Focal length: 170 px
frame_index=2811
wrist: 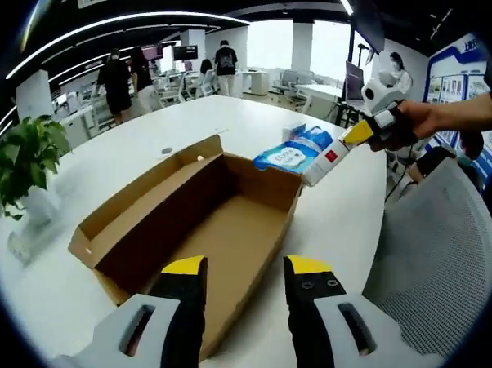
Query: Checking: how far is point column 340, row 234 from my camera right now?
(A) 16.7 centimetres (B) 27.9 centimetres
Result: (B)
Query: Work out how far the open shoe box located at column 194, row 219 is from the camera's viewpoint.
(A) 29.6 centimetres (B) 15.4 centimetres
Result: (A)
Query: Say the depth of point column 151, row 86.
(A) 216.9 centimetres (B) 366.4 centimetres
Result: (A)
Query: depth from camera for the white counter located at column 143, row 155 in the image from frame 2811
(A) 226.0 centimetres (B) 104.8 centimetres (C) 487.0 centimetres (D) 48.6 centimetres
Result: (D)
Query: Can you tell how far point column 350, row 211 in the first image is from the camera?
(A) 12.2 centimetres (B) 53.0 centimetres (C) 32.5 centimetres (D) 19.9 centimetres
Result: (C)
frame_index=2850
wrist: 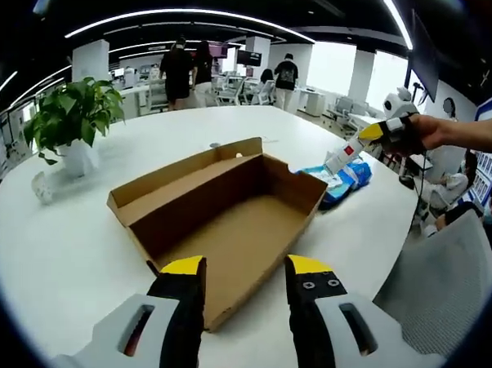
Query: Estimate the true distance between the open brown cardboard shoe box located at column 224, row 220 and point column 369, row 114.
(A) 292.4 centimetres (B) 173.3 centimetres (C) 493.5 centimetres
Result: (C)
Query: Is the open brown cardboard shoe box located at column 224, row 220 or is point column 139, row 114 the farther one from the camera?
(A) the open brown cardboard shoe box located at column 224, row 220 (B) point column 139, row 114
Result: (B)
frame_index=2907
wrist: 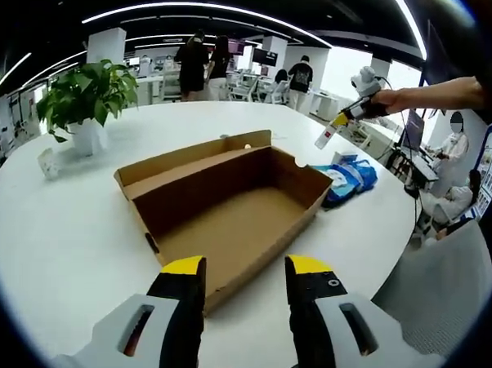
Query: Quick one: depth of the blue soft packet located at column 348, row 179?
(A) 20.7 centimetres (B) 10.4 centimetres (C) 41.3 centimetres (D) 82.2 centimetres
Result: (C)
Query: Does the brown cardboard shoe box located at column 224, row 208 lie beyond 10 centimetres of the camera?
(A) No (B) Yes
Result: (B)
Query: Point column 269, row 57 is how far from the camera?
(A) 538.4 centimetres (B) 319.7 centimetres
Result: (B)
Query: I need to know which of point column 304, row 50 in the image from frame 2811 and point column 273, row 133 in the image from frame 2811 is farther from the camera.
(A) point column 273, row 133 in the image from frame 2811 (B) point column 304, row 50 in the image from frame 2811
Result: (B)
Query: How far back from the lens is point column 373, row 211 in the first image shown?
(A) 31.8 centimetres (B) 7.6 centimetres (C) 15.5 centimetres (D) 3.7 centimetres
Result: (A)
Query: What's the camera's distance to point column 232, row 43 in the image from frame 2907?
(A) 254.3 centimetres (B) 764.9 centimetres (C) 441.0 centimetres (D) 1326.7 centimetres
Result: (A)
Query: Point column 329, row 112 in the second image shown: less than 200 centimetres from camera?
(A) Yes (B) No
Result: (B)
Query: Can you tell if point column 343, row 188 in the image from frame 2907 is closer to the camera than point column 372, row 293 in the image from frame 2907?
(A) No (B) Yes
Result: (A)
